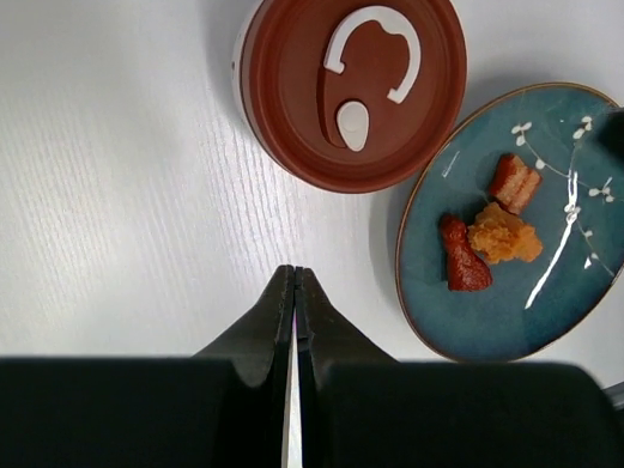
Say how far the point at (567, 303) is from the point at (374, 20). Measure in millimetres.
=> 293 millimetres
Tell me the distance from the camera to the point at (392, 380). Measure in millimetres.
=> 34 millimetres
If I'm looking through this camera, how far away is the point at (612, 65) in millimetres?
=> 342 millimetres
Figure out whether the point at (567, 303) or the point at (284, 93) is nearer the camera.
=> the point at (284, 93)
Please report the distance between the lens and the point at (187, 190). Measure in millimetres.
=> 277 millimetres
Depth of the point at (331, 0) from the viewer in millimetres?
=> 204 millimetres
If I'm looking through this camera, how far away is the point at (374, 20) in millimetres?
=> 212 millimetres
